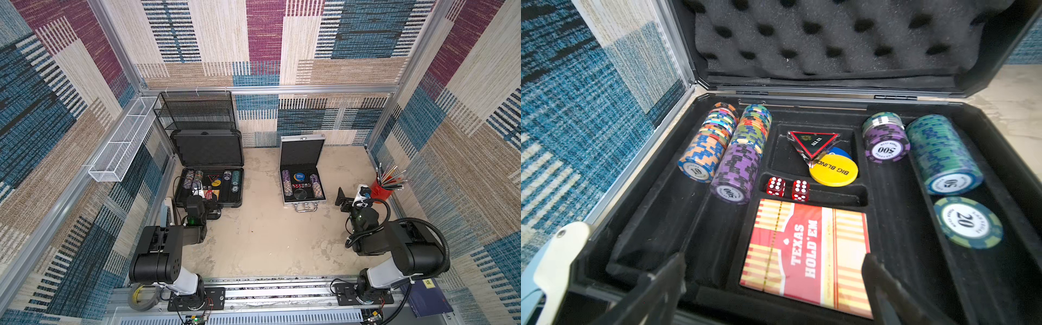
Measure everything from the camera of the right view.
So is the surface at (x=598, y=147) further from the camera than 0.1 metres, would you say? yes
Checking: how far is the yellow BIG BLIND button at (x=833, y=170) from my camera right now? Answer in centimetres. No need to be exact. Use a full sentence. Seen from the camera, the yellow BIG BLIND button at (x=833, y=170) lies at a depth of 18 centimetres.
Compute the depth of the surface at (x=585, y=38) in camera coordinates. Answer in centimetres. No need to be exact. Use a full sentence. The surface at (x=585, y=38) lies at roughly 24 centimetres from the camera.
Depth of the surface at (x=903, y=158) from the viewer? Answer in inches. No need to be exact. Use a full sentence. The camera sees the surface at (x=903, y=158) at a depth of 7 inches.
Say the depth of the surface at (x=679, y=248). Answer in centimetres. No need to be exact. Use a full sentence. The distance between the lens and the surface at (x=679, y=248) is 16 centimetres.
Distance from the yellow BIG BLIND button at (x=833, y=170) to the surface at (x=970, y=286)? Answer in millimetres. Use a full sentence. The distance separating the surface at (x=970, y=286) and the yellow BIG BLIND button at (x=833, y=170) is roughly 117 millimetres.
